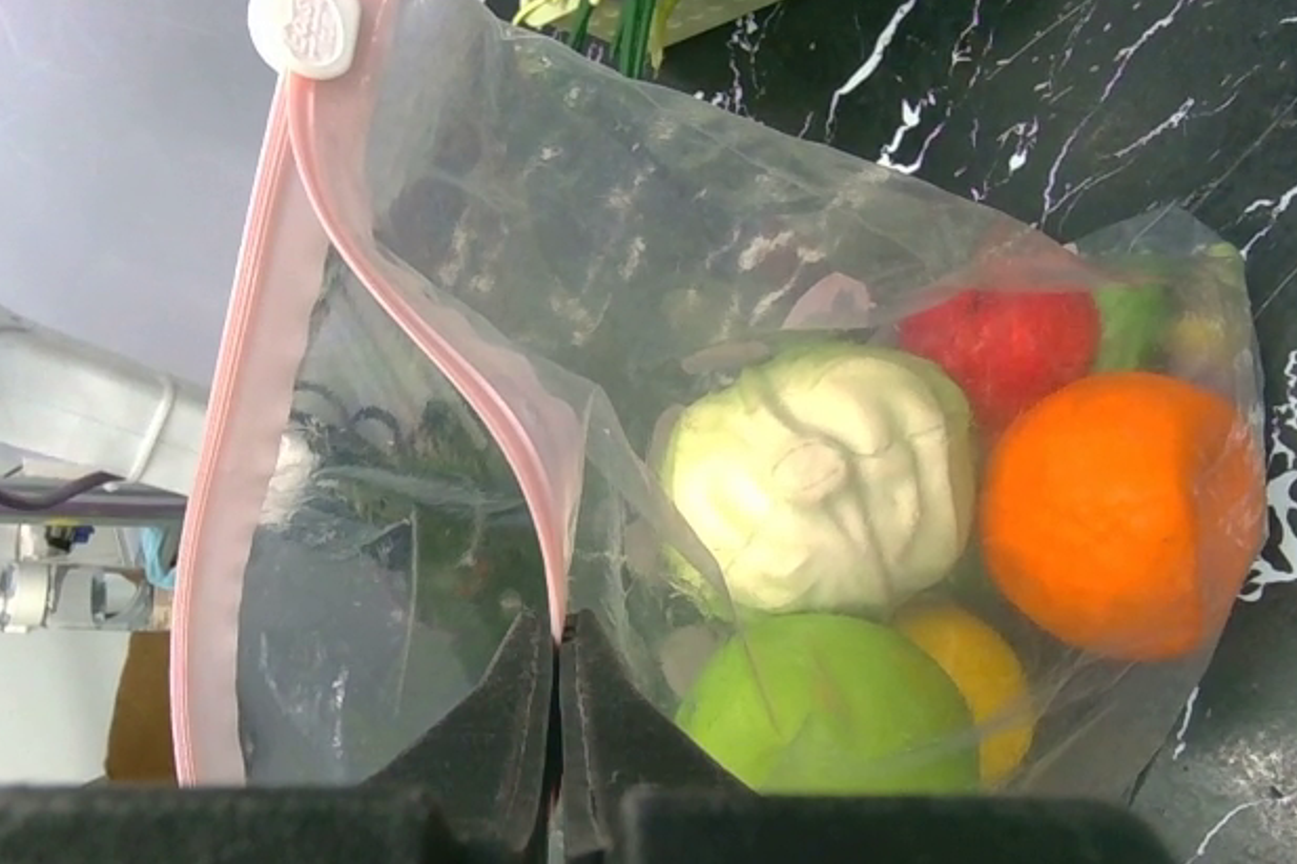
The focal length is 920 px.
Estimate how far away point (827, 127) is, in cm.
43.1
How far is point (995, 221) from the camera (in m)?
0.358
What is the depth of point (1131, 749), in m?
0.322
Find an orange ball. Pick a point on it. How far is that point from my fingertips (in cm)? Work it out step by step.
Where the fingertips would meet: at (561, 620), depth ~ 14.9 cm
Orange ball: at (1125, 471), depth ~ 23.5 cm
Forward = object depth - fingertip depth = 23.5 - 14.9 = 8.6 cm
Right of the fingertips ~ 14.6 cm
Down from the fingertips ~ -2.7 cm
Distance = sqrt(forward**2 + right**2 + down**2) = sqrt(8.6**2 + 14.6**2 + (-2.7)**2) = 17.2 cm
